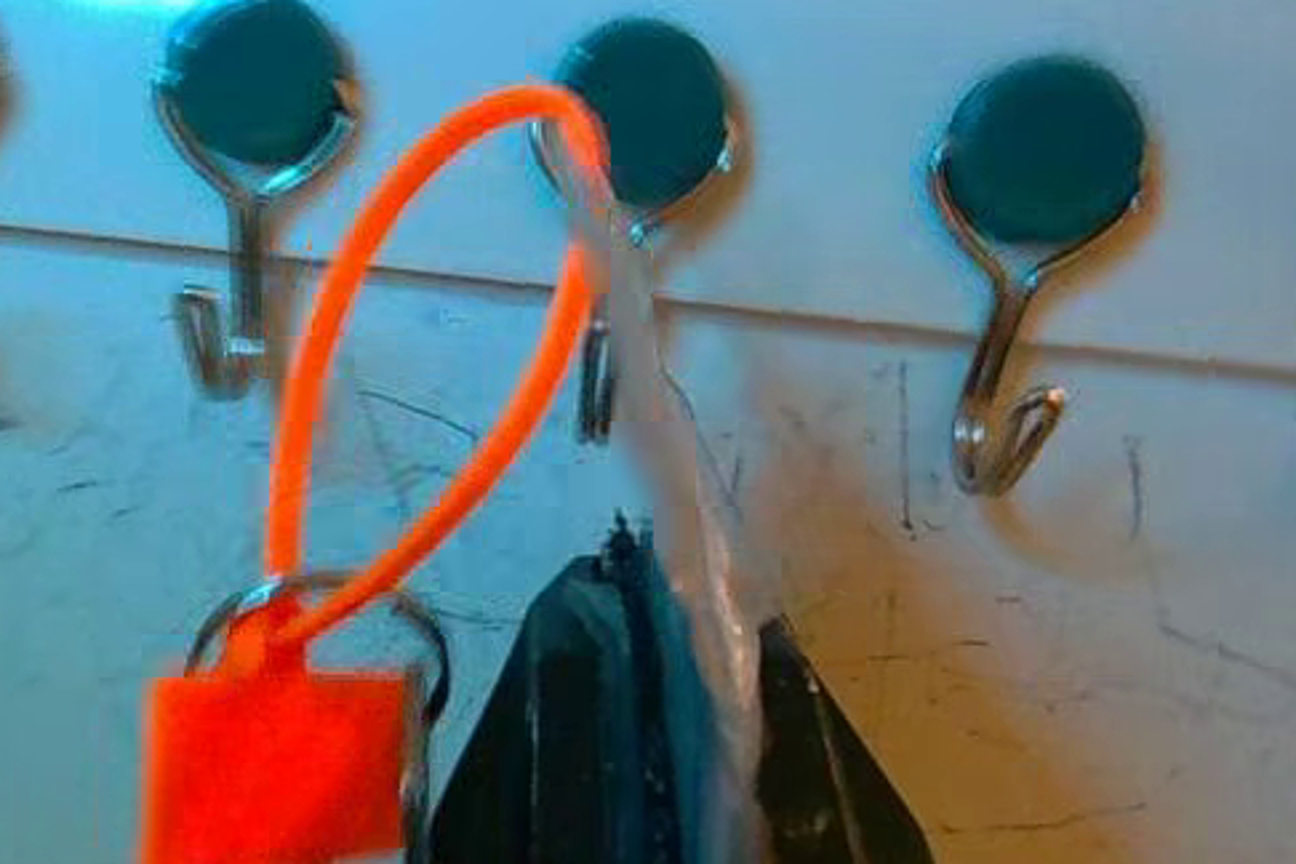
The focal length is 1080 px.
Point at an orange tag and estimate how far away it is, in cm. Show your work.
Pixel: (273, 769)
Edge pixels: (144, 783), (399, 793)
Apparent span = √((399 − 144)² + (793 − 783)²) = 255 px
Real span ≈ 2.2 cm
Distance = focal length × real span / apparent span = 1080 × 2.2 / 255 = 9.3 cm
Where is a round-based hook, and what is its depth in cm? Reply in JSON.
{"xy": [1038, 169], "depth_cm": 11.9}
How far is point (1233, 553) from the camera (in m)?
0.12
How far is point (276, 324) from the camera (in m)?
0.13
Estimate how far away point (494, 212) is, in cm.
12.9
